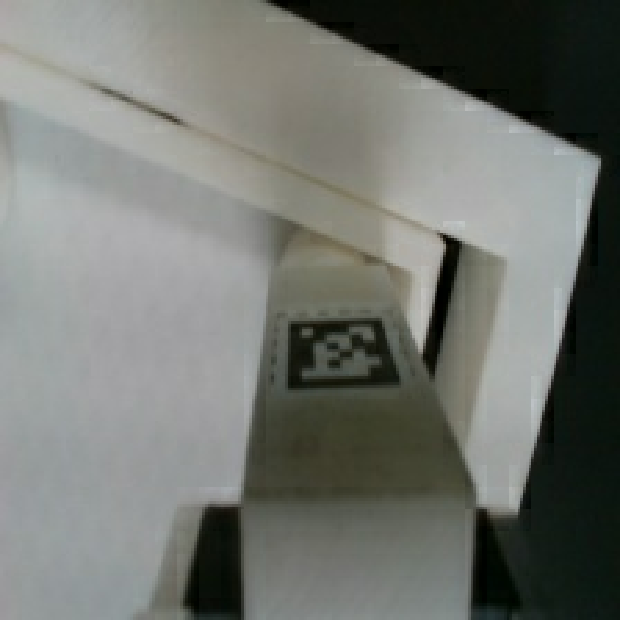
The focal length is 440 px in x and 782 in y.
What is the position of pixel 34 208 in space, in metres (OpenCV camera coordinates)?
(-0.086, -0.017, 0.136)

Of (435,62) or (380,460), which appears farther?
(435,62)

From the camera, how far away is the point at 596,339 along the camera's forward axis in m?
0.153

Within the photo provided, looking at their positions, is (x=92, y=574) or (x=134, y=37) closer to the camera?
(x=134, y=37)

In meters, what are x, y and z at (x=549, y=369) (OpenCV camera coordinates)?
(0.066, 0.010, 0.124)

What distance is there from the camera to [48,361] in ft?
0.474

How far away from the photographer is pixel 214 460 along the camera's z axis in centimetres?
15.4

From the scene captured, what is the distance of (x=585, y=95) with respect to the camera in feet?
0.454

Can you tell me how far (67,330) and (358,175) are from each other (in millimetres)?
99

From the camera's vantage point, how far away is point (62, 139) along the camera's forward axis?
132 mm

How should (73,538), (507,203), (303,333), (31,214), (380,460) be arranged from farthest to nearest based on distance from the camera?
(73,538) → (31,214) → (507,203) → (303,333) → (380,460)

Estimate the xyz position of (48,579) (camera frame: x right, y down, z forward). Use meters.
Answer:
(-0.097, 0.056, 0.160)

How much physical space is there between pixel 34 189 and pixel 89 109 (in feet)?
0.137

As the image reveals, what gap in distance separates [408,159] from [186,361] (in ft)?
0.268

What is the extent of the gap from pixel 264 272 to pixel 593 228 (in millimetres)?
109

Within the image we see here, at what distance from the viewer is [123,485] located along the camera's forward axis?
6.06 inches

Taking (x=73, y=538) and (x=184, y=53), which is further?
(x=73, y=538)

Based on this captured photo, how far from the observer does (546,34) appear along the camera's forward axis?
135 millimetres

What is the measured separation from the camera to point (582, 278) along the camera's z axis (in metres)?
0.149

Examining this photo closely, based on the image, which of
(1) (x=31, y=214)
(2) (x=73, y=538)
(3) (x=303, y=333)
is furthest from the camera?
(2) (x=73, y=538)

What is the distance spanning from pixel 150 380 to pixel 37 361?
36mm

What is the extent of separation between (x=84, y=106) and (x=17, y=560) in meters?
0.107

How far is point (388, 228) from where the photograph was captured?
0.115 metres
